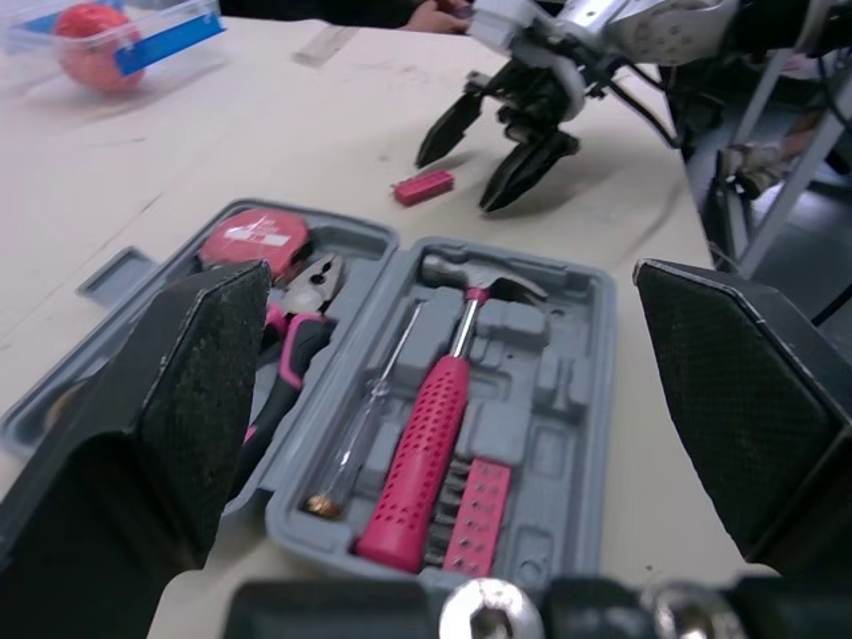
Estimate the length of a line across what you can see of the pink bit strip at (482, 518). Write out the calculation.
Real size ≈ 1.6 cm
Edges: (458, 512), (500, 524)
Size in the image = √((500 − 458)² + (524 − 512)²) = 44 px
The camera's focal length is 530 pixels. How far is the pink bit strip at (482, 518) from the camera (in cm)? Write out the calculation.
Depth = focal length × real size ÷ size in the image = 530 × 1.6 ÷ 44 = 19.3 cm
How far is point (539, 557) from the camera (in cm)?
18.6
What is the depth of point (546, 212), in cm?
36.9
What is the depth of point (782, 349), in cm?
6.2
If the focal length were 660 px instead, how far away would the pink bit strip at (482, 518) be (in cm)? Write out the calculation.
Depth = focal length × real size ÷ size in the image = 660 × 1.6 ÷ 44 = 24.0 cm
